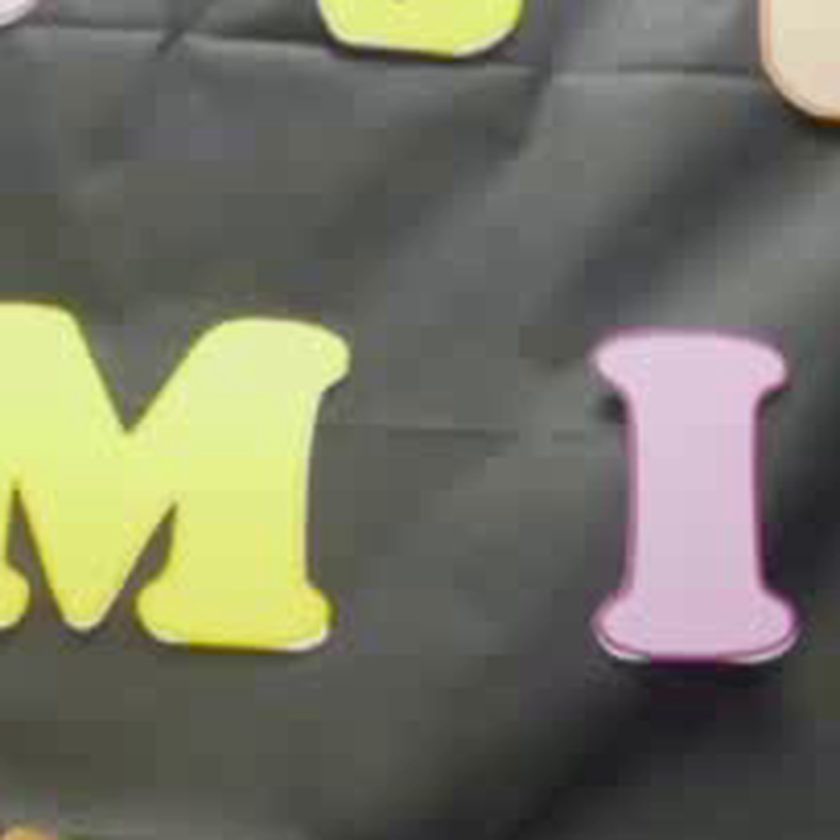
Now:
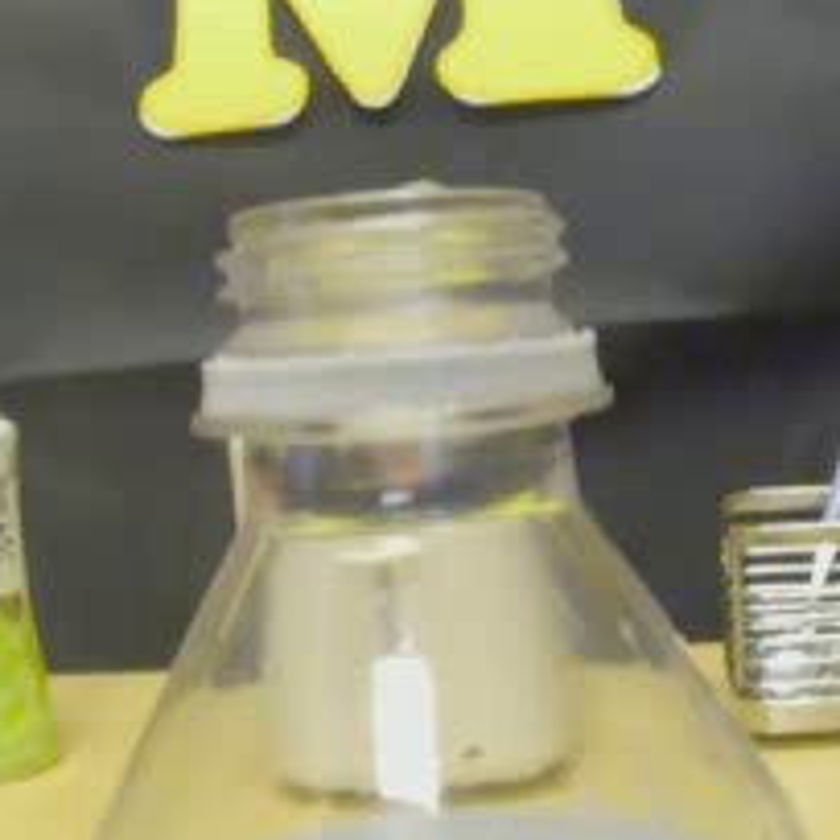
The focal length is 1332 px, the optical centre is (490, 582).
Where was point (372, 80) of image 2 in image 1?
[82, 603]
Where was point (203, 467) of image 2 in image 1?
out of view
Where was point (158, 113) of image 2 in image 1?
out of view
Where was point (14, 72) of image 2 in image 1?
out of view
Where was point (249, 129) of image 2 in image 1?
out of view
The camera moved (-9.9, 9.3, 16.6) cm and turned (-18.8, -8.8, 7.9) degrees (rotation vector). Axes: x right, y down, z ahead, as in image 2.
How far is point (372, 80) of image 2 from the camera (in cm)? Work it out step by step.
Same point in image 1: (82, 603)
Lens distortion: too large to triangulate
Estimated depth ~ 76.3 cm
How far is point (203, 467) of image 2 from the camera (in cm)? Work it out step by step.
Same point in image 1: out of view, so can't triangulate
Estimated depth ~ 80.1 cm
